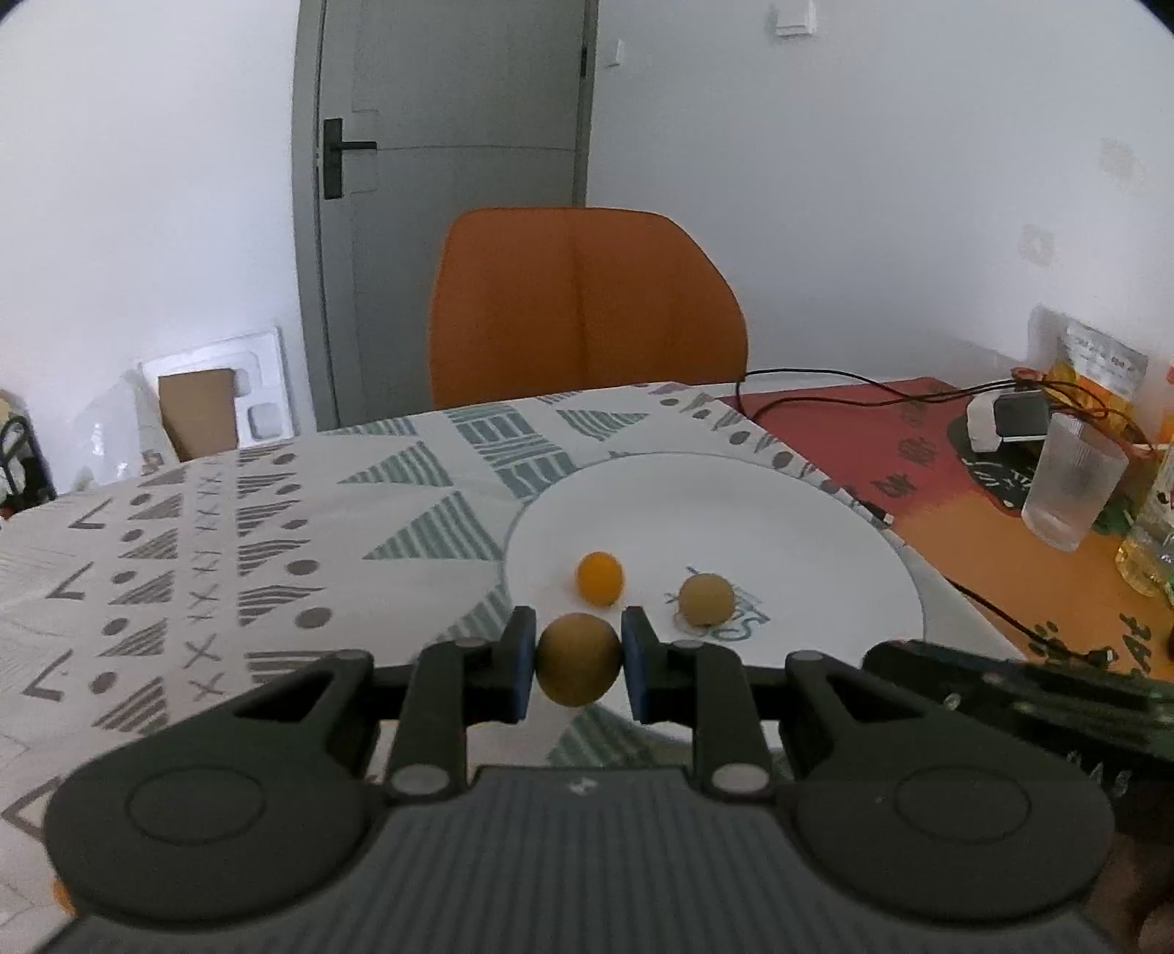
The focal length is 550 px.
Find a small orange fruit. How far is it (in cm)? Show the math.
Location: (601, 574)
Endpoints: (599, 551), (599, 606)
Apparent size = 606 - 551 = 55 px
Physical size ≈ 2.7 cm
Depth = focal length * physical size / apparent size = 550 * 2.7 / 55 = 27.0 cm
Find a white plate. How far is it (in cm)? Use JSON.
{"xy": [813, 574], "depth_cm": 29.0}
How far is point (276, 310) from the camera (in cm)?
133.5
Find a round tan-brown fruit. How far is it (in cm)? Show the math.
Location: (706, 601)
Endpoints: (678, 603), (735, 596)
Apparent size = sqrt((735 - 678)^2 + (603 - 596)^2) = 57 px
Physical size ≈ 2.8 cm
Depth = focal length * physical size / apparent size = 550 * 2.8 / 57 = 27.0 cm
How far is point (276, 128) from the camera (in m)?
1.062
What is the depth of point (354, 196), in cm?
127.1
